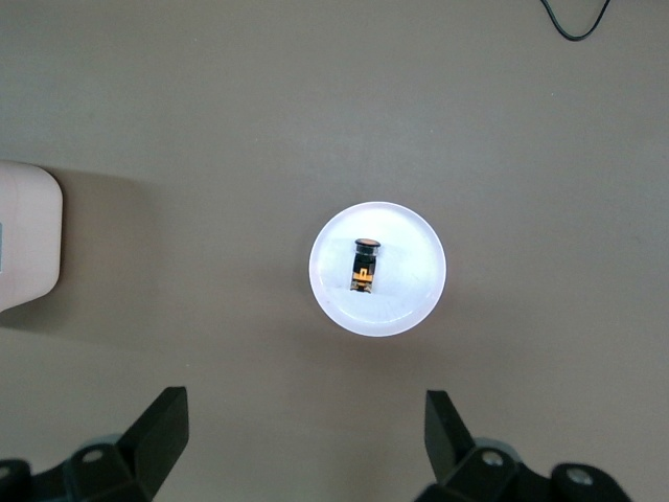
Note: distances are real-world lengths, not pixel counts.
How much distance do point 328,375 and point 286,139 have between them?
34.4 centimetres

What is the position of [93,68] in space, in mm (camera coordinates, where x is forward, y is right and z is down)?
(579, -352, -266)

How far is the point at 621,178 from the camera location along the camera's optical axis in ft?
1.724

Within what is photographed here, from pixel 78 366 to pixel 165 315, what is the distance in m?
0.172

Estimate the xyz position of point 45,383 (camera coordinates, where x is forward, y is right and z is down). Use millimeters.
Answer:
(638, -465, 208)

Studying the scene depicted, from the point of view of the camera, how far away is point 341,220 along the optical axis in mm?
558

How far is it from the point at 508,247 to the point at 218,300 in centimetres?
41.7

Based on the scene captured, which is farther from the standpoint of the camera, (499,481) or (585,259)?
(585,259)

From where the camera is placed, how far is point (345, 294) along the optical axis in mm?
574

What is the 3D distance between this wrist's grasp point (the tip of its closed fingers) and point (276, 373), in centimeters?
45.9

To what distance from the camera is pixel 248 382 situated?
605mm

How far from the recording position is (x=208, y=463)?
626 millimetres

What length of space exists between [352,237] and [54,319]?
0.483 m

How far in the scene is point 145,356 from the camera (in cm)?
61.7

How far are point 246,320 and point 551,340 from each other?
432mm

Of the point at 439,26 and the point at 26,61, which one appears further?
the point at 26,61

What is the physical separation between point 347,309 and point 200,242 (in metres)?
0.235

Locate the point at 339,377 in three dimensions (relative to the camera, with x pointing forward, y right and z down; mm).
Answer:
(591, 3, 182)

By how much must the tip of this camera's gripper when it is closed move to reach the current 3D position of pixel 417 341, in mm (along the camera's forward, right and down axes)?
(410, 125, 66)

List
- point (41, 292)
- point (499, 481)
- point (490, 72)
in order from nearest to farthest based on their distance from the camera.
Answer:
point (499, 481) < point (490, 72) < point (41, 292)

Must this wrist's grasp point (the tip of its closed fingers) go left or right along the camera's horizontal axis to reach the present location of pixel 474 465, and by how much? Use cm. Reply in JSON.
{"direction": "right", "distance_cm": 4.6}

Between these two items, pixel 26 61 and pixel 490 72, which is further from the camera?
pixel 26 61

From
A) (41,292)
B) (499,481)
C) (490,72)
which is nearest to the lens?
(499,481)

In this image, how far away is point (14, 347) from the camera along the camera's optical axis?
0.637 metres

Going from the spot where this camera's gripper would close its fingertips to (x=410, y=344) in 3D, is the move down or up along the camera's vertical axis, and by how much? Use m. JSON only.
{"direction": "down", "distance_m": 0.071}

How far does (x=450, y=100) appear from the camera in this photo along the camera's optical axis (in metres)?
0.537

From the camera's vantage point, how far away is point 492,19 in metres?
0.521
